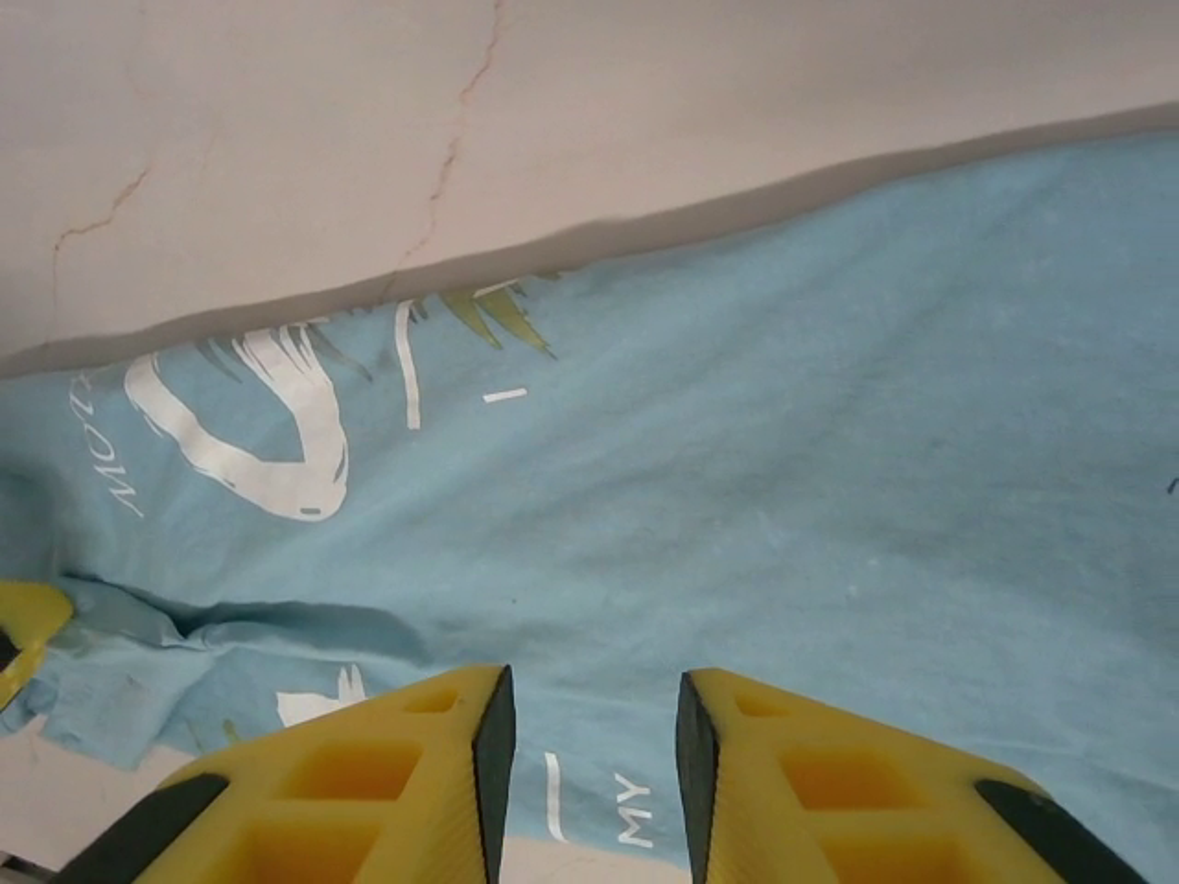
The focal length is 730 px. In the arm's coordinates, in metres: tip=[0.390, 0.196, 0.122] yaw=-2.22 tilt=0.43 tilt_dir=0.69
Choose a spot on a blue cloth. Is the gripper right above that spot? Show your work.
Blue cloth: pixel (844, 455)
Spot straight below the gripper: (766, 437)
Gap right in the picture ≈ 0.019 m
Gap up in the picture ≈ -0.002 m
Picture right, in the arm's axes = (cos(yaw), sin(yaw)) = (cos(-2.22), sin(-2.22)) = (-0.605, -0.797)
Picture up, in the arm's axes = (-sin(yaw), cos(yaw)) = (0.797, -0.605)
Move = gap right × picture right + gap up × picture up = 0.019 × (-0.605, -0.797) + (-0.002) × (0.797, -0.605) = (-0.013, -0.014) m
Target = tip + move = (0.390, 0.196) + (-0.013, -0.014) = (0.377, 0.182) m
Distance to move = √((-0.013)² + (-0.014)²) = 0.019 m
Lined up (within 0.02 m)? 0.019 < 0.02, so yes
